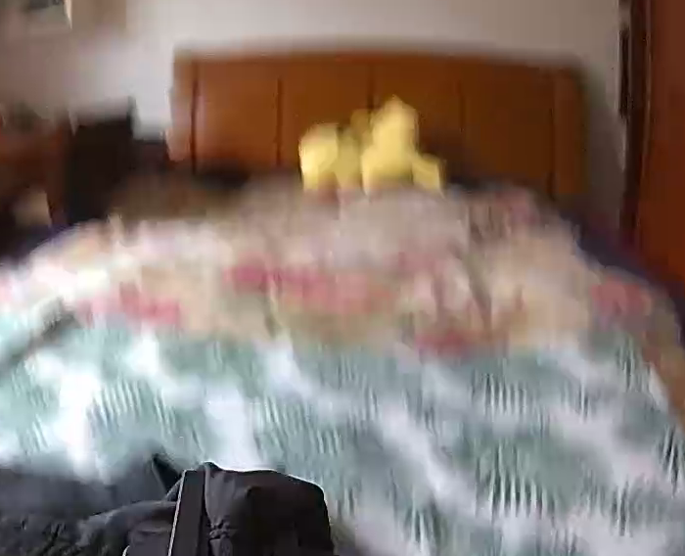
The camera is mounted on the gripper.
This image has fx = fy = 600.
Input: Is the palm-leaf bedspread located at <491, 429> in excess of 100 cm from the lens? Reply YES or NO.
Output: NO.
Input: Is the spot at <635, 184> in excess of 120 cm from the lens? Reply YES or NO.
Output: YES.
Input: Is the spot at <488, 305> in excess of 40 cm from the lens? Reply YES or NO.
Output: YES.
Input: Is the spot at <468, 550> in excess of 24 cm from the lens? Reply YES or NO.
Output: YES.
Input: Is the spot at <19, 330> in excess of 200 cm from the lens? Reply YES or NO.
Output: NO.
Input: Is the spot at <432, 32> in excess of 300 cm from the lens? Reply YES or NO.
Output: NO.
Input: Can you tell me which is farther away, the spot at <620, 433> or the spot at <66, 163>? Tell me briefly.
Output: The spot at <66, 163>, I'd say.
